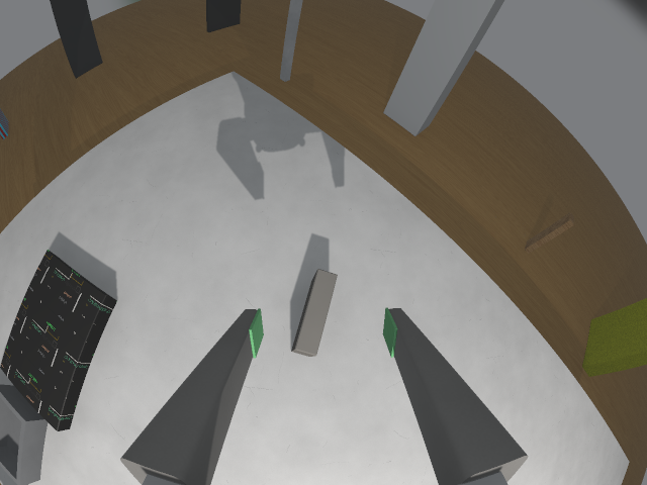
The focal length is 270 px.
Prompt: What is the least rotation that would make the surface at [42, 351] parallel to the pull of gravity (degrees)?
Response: 90

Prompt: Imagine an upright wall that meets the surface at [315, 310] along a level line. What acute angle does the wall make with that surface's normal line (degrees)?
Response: 0

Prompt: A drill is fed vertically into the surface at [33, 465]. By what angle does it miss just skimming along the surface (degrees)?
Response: 0

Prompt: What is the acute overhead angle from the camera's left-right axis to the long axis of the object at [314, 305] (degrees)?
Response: 75

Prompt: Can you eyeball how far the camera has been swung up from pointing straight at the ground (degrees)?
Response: 28

